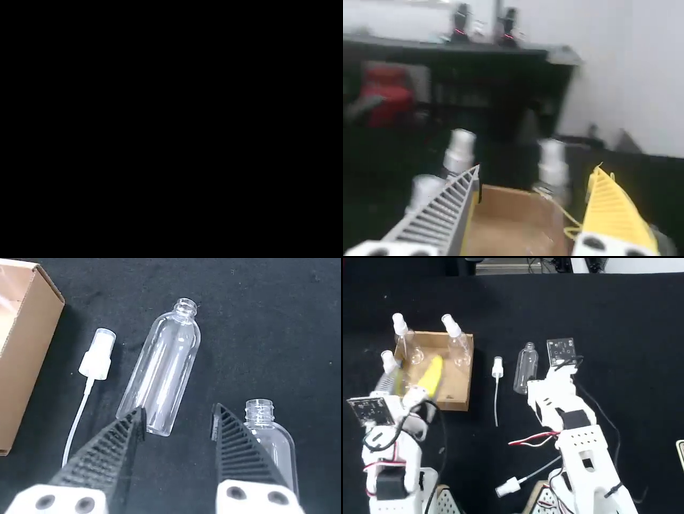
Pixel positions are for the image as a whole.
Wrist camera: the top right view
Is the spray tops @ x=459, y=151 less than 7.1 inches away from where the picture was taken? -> Nope
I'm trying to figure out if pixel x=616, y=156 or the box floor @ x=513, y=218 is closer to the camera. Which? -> The box floor @ x=513, y=218
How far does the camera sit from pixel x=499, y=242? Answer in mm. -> Approx. 299 millimeters
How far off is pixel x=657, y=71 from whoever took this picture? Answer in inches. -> Approx. 41.2 inches
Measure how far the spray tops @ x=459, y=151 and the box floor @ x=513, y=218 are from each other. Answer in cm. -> Approx. 12.2 centimeters
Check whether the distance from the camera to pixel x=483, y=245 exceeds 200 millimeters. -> Yep
